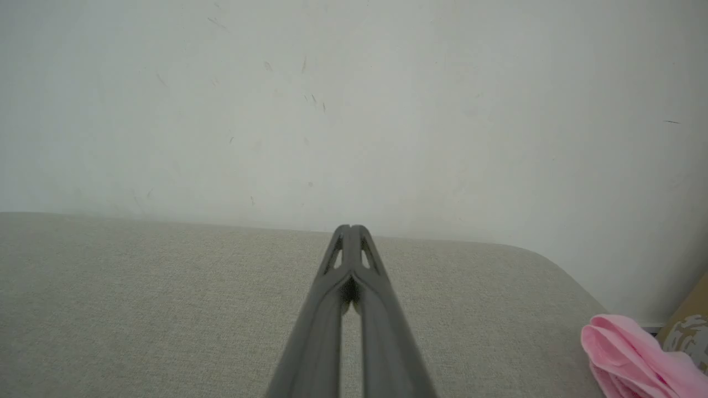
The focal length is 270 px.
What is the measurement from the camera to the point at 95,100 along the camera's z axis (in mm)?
510

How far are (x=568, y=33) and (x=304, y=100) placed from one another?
17.90 inches

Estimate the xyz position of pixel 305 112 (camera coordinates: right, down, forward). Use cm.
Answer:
(-8.6, -15.8, 50.4)

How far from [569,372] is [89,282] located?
1.675 ft

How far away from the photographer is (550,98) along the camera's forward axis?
0.471m

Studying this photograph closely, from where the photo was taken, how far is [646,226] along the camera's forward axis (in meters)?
0.570

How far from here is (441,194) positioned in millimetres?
561

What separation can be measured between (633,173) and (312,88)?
65.2 cm

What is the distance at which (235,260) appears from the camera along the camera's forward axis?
1.187 feet

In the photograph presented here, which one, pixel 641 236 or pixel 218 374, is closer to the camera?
pixel 218 374

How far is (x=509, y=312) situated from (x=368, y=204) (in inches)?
12.79

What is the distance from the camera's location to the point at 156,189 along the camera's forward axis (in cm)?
58.6

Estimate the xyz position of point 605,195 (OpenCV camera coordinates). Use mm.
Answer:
(526, -5, 545)

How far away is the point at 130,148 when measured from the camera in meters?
0.549

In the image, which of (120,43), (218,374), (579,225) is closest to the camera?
(218,374)

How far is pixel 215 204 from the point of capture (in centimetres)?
59.5

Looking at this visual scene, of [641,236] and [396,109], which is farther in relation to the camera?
[641,236]

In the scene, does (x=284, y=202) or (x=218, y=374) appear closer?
(x=218, y=374)

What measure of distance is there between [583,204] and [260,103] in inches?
26.75

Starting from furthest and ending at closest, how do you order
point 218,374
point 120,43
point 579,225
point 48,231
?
1. point 579,225
2. point 120,43
3. point 48,231
4. point 218,374

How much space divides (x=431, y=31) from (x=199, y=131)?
1.502ft

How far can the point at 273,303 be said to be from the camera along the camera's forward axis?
29.0 cm

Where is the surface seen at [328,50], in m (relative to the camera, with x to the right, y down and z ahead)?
(-0.039, -0.250, 0.458)
